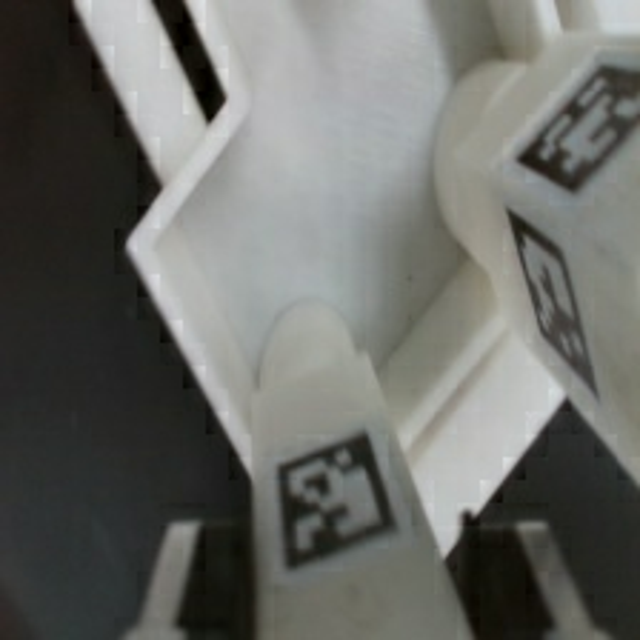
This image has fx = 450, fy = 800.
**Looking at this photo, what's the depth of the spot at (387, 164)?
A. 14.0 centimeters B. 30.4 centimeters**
A. 14.0 centimeters

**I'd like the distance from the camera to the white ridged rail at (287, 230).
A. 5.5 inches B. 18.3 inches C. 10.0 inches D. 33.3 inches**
A. 5.5 inches

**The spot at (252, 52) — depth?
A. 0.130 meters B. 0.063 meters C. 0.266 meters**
A. 0.130 meters

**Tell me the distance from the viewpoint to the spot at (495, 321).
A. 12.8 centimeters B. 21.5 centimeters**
A. 12.8 centimeters

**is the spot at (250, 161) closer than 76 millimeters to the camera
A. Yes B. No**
B. No

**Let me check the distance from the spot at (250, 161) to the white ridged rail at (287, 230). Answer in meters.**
0.016 meters

